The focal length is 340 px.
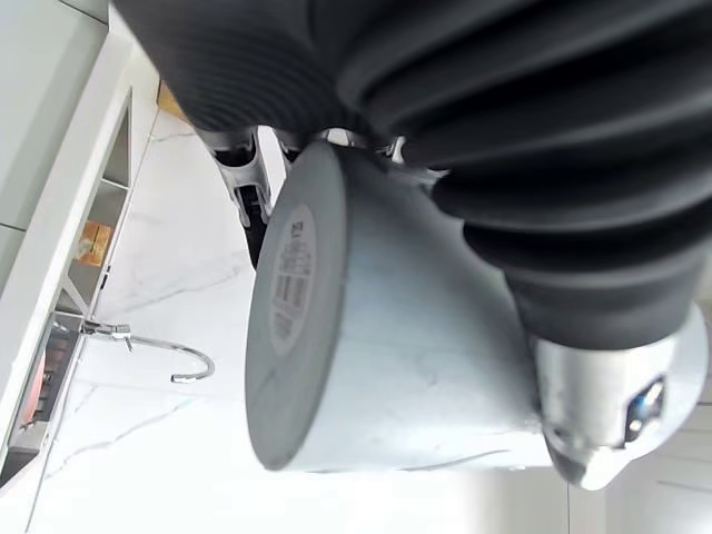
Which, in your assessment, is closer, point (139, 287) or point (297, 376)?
point (297, 376)

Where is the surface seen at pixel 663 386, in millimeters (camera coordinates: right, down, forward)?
(67, 26, 76)

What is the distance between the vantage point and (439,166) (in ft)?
0.21

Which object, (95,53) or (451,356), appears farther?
(95,53)

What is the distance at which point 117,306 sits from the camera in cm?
85.2

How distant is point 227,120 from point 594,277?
8.9 cm

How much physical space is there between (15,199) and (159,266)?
55.8 centimetres

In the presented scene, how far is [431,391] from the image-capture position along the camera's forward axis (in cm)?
7.9

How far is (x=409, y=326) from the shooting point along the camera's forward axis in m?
0.08

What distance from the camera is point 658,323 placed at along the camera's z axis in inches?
2.41

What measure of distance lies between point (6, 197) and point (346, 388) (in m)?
0.53

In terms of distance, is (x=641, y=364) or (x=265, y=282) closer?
(x=641, y=364)

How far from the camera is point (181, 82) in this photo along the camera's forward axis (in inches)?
2.91

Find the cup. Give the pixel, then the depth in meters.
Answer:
(378, 333), 0.076 meters

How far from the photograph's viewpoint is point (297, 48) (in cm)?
6.4

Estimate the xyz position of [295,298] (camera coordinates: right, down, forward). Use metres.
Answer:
(-0.020, 0.007, 0.092)

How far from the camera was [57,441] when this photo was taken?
2.476 feet

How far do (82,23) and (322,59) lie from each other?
1.978ft
